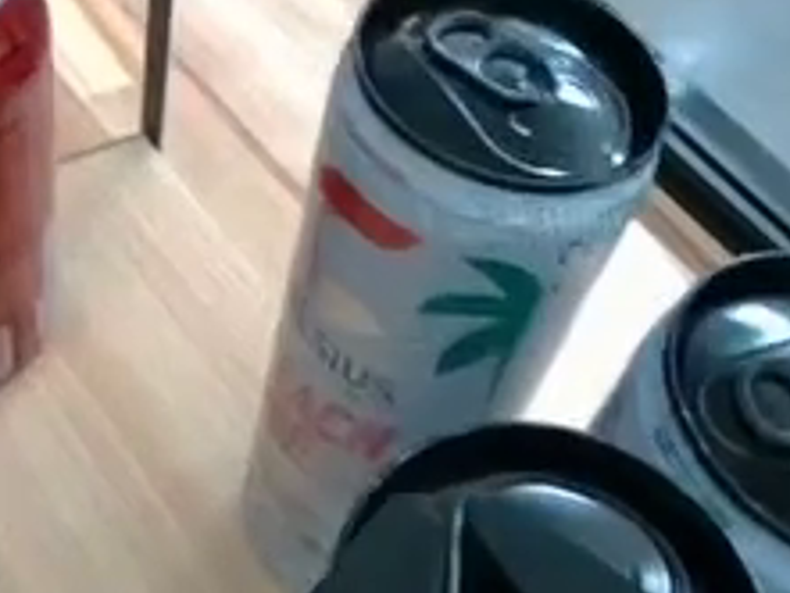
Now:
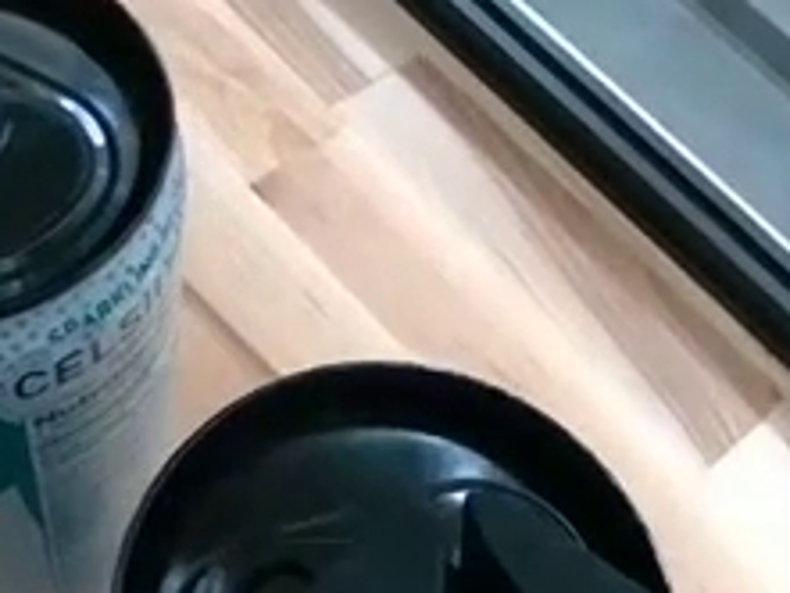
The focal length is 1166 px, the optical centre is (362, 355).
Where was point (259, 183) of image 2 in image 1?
hidden
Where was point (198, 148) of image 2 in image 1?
hidden
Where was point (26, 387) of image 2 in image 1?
[567, 253]
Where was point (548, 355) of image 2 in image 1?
hidden
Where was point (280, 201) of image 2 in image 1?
hidden
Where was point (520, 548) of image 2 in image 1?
on the gripper
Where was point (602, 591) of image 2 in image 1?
on the gripper
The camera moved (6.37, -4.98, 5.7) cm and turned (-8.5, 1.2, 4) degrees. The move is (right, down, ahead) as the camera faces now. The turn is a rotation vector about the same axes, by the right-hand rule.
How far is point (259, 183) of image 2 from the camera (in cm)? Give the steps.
Same point in image 1: hidden, so can't triangulate
Depth by eye ~ 37.4 cm
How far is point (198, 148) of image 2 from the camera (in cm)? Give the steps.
Same point in image 1: hidden, so can't triangulate
Depth by eye ~ 37.7 cm
